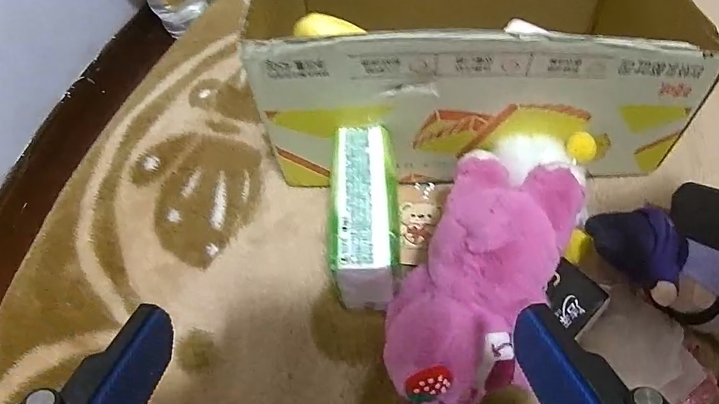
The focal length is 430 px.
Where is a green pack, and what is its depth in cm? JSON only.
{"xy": [361, 213], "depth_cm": 18.0}
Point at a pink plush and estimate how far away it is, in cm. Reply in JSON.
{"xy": [476, 276], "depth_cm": 15.4}
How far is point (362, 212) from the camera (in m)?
0.180
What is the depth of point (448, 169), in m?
0.237
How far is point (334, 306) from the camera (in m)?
0.211
